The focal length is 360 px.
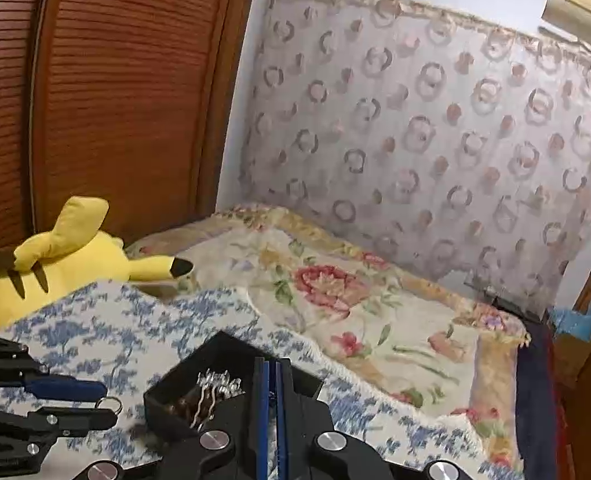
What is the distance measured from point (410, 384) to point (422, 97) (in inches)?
62.93

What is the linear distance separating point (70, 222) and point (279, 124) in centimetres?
177.2

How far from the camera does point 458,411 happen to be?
761 millimetres

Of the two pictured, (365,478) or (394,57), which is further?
(394,57)

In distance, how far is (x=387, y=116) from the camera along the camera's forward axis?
1.937m

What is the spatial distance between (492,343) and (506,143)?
1.189 metres

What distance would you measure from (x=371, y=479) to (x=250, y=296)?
0.994m

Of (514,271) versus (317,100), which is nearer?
(514,271)

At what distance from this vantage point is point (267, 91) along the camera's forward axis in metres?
2.189

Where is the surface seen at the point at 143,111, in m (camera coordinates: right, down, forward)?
(-0.483, -0.434, 1.043)

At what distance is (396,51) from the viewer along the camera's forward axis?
5.913 ft

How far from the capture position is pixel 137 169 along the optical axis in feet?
3.643

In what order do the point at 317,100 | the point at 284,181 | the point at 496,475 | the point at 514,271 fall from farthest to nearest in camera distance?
the point at 284,181 → the point at 317,100 → the point at 514,271 → the point at 496,475

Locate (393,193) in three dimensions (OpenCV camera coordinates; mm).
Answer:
(578, -282, 2048)

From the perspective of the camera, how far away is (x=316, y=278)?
4.085ft

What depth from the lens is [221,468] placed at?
6.8cm

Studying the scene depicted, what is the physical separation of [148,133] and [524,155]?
184.1 centimetres

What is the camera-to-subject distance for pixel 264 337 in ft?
2.591

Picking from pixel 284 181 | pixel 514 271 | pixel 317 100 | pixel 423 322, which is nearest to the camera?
pixel 423 322

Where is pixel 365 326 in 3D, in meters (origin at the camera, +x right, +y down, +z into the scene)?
(0.214, 0.255, 1.041)

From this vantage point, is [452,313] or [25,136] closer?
[25,136]

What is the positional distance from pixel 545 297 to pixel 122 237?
2.204 meters

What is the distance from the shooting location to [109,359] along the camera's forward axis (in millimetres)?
368
